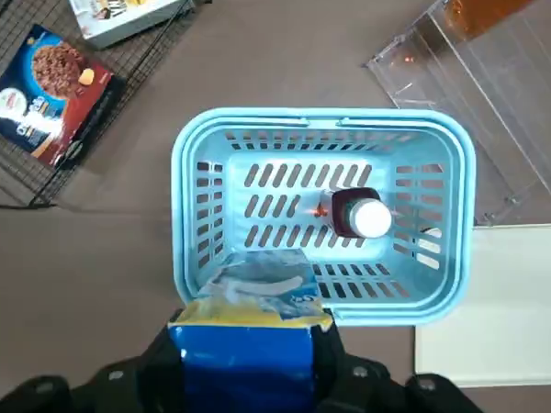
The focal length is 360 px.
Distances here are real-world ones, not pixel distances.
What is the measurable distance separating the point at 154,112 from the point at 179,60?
8.7cm

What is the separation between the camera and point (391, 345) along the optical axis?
57.4cm

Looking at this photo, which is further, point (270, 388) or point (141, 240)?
point (141, 240)

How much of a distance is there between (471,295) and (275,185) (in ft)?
1.190

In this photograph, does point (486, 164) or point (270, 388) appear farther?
point (486, 164)

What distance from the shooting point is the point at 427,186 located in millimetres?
441

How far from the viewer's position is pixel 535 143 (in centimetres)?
54.8

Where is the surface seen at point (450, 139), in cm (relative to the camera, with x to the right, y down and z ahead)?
(18.5, -7.1, 37.6)

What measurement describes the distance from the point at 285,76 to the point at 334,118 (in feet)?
0.654

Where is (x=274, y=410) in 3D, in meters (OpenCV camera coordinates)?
(0.000, 0.068, 0.116)

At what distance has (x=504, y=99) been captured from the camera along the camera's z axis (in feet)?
1.780

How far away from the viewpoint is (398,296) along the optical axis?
16.54 inches

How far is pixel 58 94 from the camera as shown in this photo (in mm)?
479

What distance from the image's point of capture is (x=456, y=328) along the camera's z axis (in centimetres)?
57.0

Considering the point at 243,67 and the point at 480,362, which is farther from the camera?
the point at 480,362

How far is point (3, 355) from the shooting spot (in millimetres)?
571

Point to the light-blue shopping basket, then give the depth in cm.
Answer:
[465,204], 37.9 cm

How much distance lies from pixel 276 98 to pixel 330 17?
0.469 ft
